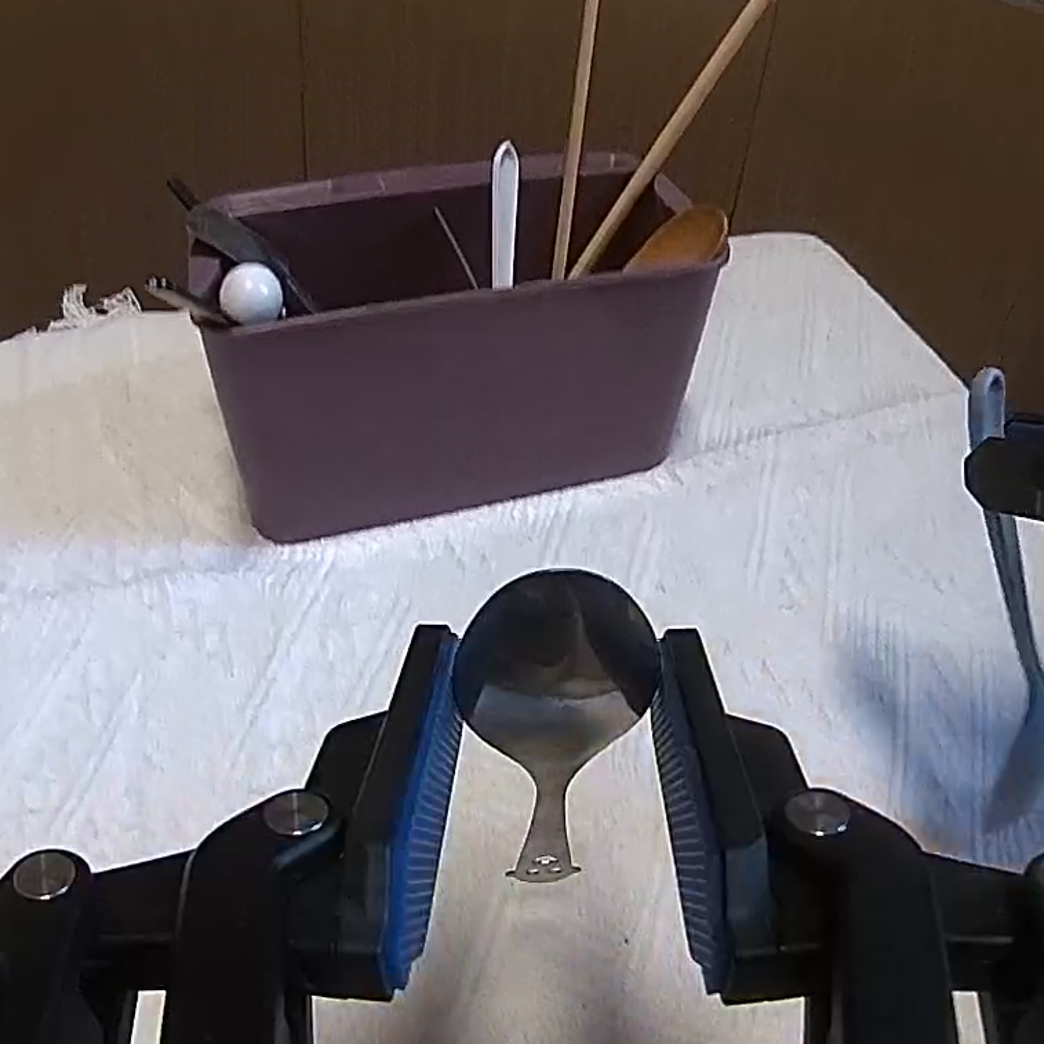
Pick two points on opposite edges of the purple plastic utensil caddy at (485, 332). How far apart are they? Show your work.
True span ~ 17.5 cm
Opposite edges: (212, 376), (710, 296)
Span in pixels = sqrt((710 - 212)**2 + (376 - 296)**2) = 504 px
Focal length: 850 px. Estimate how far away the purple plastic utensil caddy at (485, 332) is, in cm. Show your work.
Distance from the camera = focal length * true span / span in pixels = 850 * 17.5 / 504 = 29.5 cm
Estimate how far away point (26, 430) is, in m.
0.339
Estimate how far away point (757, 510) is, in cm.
35.2
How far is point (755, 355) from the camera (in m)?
0.431
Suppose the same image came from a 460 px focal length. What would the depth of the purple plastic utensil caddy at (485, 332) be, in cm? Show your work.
Distance from the camera = focal length * true span / span in pixels = 460 * 17.5 / 504 = 16.0 cm
